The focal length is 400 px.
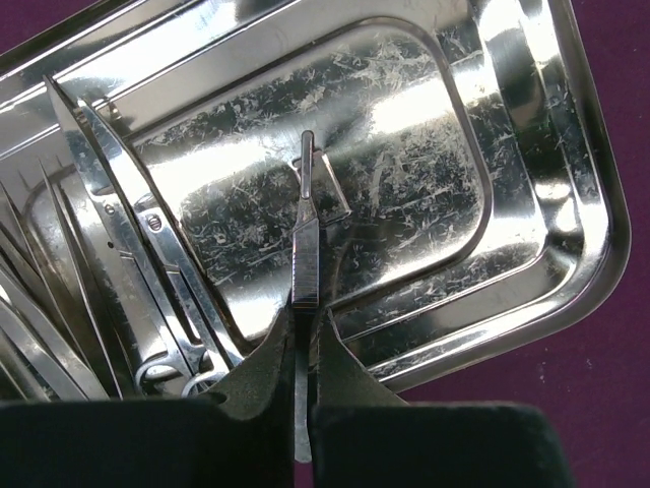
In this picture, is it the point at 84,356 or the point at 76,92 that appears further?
the point at 84,356

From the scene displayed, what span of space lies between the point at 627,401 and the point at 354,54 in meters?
0.17

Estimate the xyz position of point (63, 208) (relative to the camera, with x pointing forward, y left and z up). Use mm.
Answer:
(148, 101, 14)

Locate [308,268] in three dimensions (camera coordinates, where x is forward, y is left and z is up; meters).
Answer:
(0.136, 0.008, -0.007)

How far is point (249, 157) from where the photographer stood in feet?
0.46

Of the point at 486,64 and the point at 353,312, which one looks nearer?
the point at 486,64

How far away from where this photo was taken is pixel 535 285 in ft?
0.48

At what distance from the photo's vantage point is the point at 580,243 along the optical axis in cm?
14.3

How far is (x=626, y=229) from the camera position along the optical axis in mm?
138

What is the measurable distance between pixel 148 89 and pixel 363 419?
14.1 cm

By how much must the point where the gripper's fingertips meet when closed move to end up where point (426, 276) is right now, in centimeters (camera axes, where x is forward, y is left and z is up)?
(0.1, -4.4, 1.4)

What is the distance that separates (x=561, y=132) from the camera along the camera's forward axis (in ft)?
0.44

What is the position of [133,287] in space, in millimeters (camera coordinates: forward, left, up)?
(153, 77, -15)

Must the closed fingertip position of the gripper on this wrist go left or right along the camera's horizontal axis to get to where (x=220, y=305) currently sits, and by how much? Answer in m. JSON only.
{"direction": "left", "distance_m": 0.035}

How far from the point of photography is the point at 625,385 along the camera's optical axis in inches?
6.22

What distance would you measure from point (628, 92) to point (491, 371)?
0.11 m

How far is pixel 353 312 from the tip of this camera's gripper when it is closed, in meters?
0.02

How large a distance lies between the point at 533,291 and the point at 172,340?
0.14 meters

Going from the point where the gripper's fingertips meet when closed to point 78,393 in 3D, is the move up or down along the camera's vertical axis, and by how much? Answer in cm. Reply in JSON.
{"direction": "down", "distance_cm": 3.6}

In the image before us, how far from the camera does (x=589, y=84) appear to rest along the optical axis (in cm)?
12.9

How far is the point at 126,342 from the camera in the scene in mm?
158

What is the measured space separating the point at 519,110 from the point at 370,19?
0.193 feet

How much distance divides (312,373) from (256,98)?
0.10m

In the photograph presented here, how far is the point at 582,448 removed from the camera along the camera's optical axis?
0.543ft
